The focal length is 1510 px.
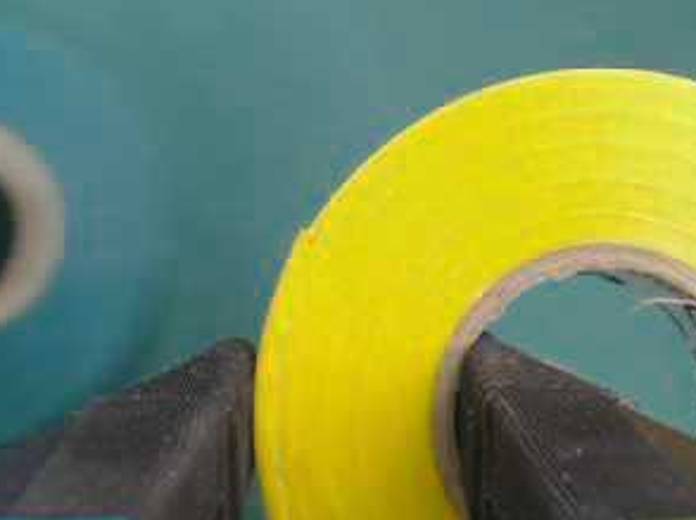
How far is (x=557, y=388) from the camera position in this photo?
13.2cm

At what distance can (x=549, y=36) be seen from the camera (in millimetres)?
268

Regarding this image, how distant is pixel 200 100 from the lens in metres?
0.260

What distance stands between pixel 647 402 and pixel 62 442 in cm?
14.8

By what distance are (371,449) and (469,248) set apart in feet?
0.074

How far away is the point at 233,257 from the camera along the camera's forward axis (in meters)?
0.253

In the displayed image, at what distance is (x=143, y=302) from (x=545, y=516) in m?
0.132

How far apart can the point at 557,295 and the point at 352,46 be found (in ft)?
0.184

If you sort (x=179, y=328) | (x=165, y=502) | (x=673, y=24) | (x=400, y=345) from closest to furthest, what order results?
(x=165, y=502) < (x=400, y=345) < (x=179, y=328) < (x=673, y=24)

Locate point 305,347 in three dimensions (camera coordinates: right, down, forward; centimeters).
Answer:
(-0.4, 0.9, 15.2)

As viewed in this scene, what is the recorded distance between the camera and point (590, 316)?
0.837 feet

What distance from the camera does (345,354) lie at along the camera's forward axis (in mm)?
152

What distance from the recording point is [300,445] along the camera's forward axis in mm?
151

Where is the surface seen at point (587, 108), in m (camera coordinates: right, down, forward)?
(0.024, -0.015, 0.153)

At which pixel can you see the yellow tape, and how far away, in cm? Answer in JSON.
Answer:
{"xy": [616, 217], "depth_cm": 15.2}

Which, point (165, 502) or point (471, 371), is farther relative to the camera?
point (471, 371)

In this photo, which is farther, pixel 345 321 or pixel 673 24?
pixel 673 24

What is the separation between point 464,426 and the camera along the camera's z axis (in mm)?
153
